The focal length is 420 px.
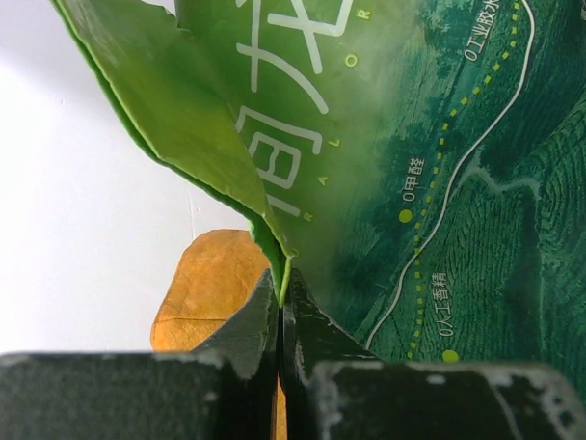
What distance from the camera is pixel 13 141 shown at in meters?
0.524

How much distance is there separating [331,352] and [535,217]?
0.431 feet

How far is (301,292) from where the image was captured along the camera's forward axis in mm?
118

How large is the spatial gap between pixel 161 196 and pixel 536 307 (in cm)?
47.4

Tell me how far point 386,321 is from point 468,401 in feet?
0.446

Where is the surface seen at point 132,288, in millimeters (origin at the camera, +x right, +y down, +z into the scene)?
(-200, 85, 514)

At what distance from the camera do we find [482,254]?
0.549ft

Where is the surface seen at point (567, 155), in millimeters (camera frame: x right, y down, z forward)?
(110, -26, 167)

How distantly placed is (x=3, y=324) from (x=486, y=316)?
0.537 meters

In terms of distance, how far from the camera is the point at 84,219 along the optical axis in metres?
0.526

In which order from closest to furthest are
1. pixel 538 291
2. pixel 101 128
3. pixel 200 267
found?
pixel 538 291, pixel 200 267, pixel 101 128

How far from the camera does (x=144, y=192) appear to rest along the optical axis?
1.792 feet

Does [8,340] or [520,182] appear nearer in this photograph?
[520,182]

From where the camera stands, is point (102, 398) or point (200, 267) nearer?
point (102, 398)

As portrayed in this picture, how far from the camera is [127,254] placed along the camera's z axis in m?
0.523

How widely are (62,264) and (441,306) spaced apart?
488 millimetres

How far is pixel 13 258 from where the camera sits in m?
0.503

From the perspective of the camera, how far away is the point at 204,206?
0.558m

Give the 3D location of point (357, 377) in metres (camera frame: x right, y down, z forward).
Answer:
(0.005, 0.013, 0.033)

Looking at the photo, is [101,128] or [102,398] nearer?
[102,398]

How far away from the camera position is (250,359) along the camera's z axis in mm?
73

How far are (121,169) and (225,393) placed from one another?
22.25 inches

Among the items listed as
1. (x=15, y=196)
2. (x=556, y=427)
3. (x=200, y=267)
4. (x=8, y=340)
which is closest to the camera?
(x=556, y=427)
